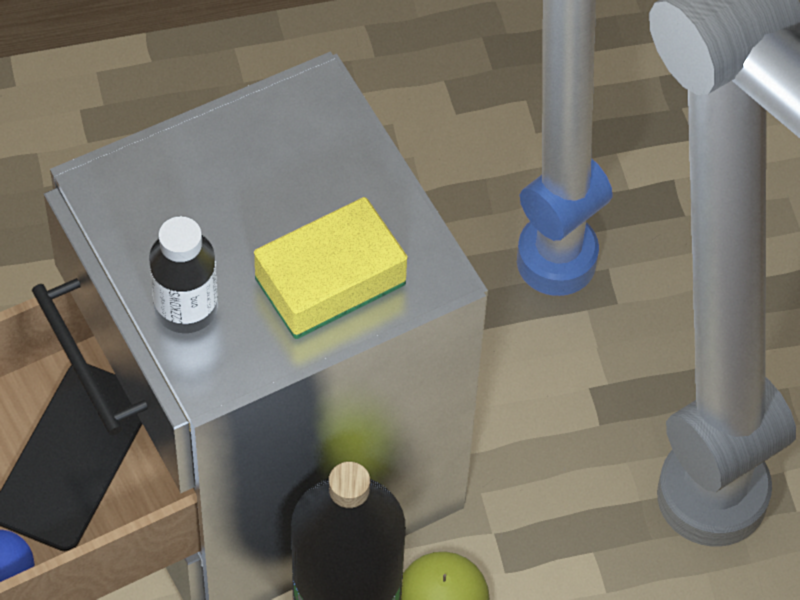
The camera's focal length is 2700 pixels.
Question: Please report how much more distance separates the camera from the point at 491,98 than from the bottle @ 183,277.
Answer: Approx. 0.62m

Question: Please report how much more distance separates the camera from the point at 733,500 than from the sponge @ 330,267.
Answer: Approx. 0.31m

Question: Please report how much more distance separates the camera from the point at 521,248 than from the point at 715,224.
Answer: Approx. 0.42m

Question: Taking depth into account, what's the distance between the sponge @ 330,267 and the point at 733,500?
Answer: Approx. 0.49m

